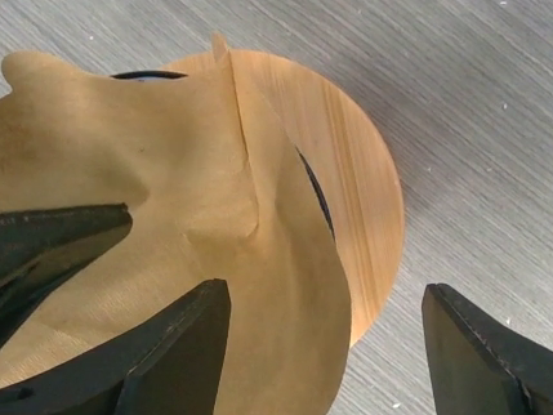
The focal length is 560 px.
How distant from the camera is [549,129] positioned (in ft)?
0.947

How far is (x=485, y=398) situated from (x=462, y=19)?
0.842 feet

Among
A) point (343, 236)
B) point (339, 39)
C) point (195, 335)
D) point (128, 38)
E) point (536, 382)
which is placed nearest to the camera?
point (536, 382)

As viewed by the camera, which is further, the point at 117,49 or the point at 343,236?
the point at 117,49

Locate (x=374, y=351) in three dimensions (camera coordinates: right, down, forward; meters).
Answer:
(0.061, 0.088, 0.335)

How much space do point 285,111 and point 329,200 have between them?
1.30 inches

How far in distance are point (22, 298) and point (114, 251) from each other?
0.028 m

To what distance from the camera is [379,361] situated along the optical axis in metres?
0.335

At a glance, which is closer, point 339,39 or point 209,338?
point 209,338

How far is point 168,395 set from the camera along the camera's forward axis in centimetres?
9.8

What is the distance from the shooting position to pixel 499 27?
0.952ft

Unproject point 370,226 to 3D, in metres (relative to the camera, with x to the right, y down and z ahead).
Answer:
(0.032, 0.006, 0.185)

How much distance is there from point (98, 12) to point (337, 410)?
0.290 m

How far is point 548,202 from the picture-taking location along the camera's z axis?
11.55 inches

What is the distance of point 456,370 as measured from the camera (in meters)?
0.106

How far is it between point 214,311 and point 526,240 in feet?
0.744

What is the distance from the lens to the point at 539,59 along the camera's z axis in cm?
28.6

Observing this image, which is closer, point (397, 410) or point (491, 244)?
point (491, 244)

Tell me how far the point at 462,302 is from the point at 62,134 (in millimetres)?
101

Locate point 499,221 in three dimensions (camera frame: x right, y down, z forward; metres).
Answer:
(0.126, 0.008, 0.303)

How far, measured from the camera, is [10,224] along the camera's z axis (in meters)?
0.120

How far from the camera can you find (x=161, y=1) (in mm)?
346

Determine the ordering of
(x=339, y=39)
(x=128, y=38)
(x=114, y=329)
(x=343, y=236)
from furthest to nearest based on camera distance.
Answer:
(x=128, y=38) → (x=339, y=39) → (x=343, y=236) → (x=114, y=329)
